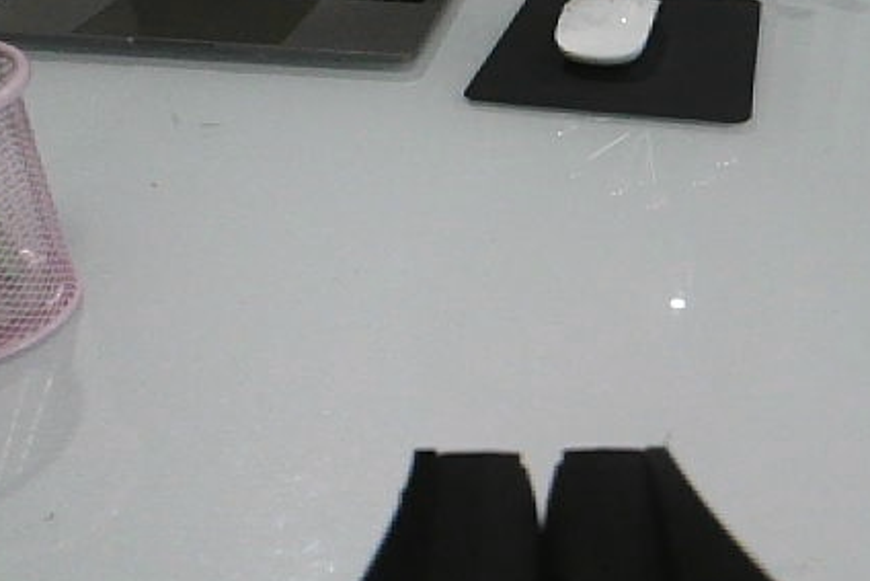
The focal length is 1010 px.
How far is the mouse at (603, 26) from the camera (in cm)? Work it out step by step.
Actual span ≈ 5.8 cm
Opposite edges: (559, 18), (647, 35)
Span in the image = √((647 - 559)² + (35 - 18)²) = 90 px
Distance = focal length · actual span / span in the image = 1010 · 5.8 / 90 = 65.1 cm
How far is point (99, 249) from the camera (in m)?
0.449
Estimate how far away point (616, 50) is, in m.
0.598
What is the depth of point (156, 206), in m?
0.481
